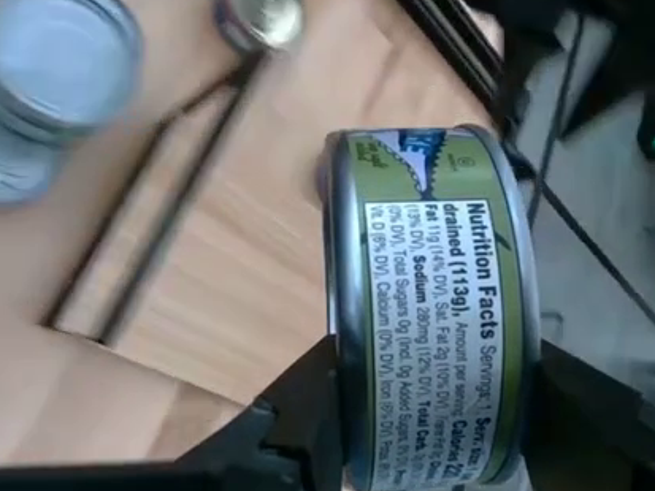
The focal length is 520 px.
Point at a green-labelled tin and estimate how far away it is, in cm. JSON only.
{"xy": [425, 306], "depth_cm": 8.8}
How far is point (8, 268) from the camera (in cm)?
37.7
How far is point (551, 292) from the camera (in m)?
2.314
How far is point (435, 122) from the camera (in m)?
0.697
